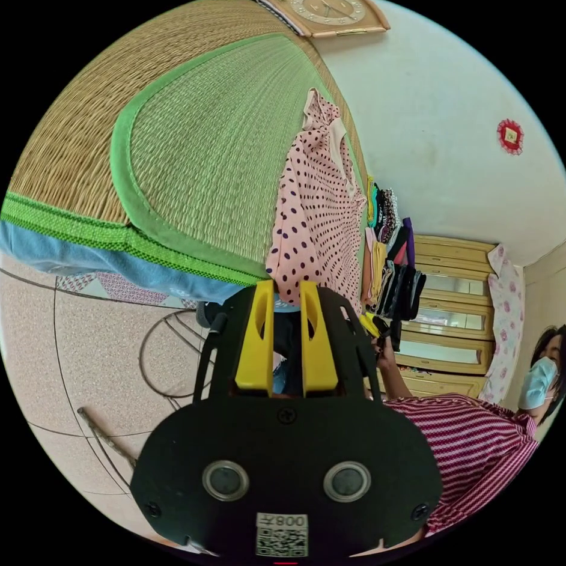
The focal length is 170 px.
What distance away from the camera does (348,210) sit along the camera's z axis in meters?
0.50

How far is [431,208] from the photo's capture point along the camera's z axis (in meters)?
1.14

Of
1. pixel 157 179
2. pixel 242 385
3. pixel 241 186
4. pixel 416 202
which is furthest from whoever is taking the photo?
pixel 416 202

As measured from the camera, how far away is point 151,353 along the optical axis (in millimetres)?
561

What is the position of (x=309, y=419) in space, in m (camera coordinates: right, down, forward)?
(0.008, 0.044, 0.044)

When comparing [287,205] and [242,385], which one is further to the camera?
[287,205]

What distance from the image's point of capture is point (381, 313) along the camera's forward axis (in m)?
1.22

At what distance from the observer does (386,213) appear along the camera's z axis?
3.213 ft

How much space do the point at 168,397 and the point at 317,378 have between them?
0.95 m

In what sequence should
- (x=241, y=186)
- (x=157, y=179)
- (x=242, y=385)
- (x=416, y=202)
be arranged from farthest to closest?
(x=416, y=202) > (x=241, y=186) > (x=157, y=179) > (x=242, y=385)

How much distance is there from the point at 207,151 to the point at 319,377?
0.19 metres

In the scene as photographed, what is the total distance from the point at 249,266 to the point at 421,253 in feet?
7.15

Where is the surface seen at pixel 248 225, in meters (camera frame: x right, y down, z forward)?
(-0.037, -0.062, 0.175)

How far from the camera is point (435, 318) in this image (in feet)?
4.58

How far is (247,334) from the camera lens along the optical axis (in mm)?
82

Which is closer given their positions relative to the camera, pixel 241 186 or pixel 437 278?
pixel 241 186

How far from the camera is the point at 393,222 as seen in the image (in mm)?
945

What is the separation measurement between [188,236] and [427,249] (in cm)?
229.2

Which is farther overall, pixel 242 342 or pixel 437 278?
pixel 437 278

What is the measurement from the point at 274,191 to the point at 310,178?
113 mm

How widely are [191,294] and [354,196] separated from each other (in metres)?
0.67

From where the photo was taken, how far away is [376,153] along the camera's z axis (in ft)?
2.67

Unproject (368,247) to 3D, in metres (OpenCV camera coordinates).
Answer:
(0.502, -0.210, 0.910)
